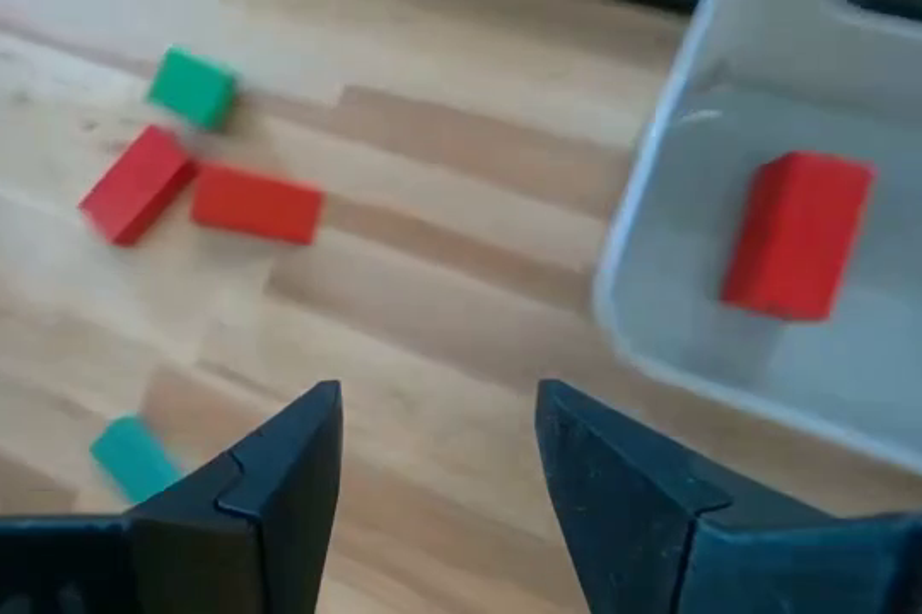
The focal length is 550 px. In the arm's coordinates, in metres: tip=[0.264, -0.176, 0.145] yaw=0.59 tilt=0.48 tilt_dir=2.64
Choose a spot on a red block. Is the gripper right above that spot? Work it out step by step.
Red block: at (810, 188)
Going straight down, the gripper lands at: (492, 367)
Error right in the image ~ 0.123 m
Error up in the image ~ 0.072 m
Image right, in the arm's axes = (cos(yaw), sin(yaw)) = (cos(0.59), sin(0.59)) = (0.831, 0.556)
Image up, in the arm's axes = (-sin(yaw), cos(yaw)) = (-0.556, 0.831)
Move = error right * image right + error up * image up = 0.123 * (0.831, 0.556) + 0.072 * (-0.556, 0.831) = (0.062, 0.128) m
Target = tip + move = (0.264, -0.176) + (0.062, 0.128) = (0.326, -0.048) m
Length of the move = sqrt(0.062**2 + 0.128**2) = 0.142 m
Lined up (within 0.02 m)? 0.142 >= 0.02, so no
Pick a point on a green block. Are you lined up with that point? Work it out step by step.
Green block: at (195, 84)
Going straight down, the gripper lands at: (492, 367)
Error right in the image ~ -0.143 m
Error up in the image ~ 0.139 m
Image right, in the arm's axes = (cos(yaw), sin(yaw)) = (cos(0.59), sin(0.59)) = (0.831, 0.556)
Image up, in the arm's axes = (-sin(yaw), cos(yaw)) = (-0.556, 0.831)
Move = error right * image right + error up * image up = -0.143 * (0.831, 0.556) + 0.139 * (-0.556, 0.831) = (-0.196, 0.036) m
Target = tip + move = (0.264, -0.176) + (-0.196, 0.036) = (0.068, -0.140) m
Length of the move = sqrt((-0.196)**2 + 0.036**2) = 0.199 m
Lined up (within 0.02 m)? 0.199 >= 0.02, so no
